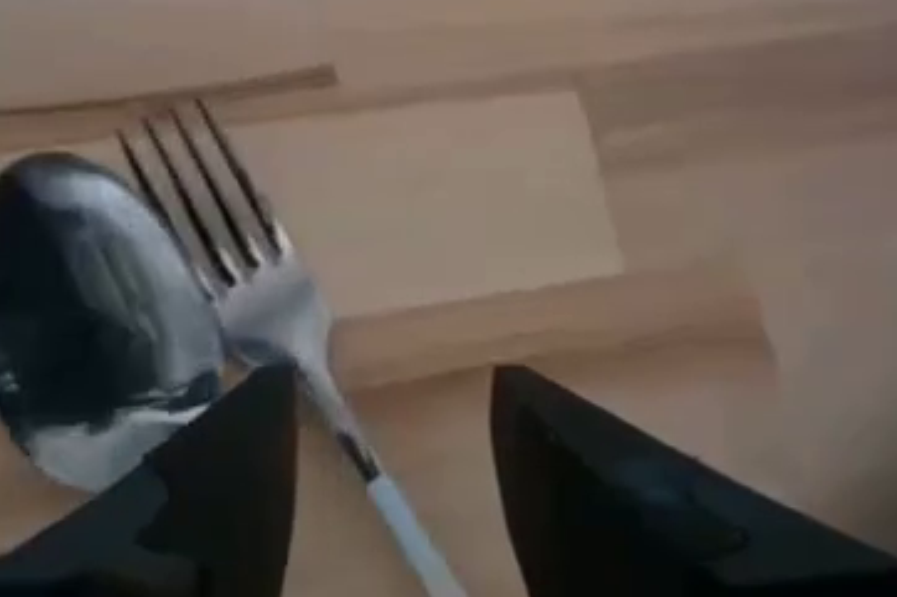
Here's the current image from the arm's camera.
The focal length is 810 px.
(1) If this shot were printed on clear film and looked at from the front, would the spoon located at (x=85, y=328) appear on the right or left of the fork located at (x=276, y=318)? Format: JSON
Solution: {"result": "left"}
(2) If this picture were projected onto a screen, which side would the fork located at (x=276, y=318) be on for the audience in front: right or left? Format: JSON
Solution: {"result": "left"}
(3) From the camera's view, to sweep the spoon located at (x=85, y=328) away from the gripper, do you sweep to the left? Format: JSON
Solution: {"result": "yes"}
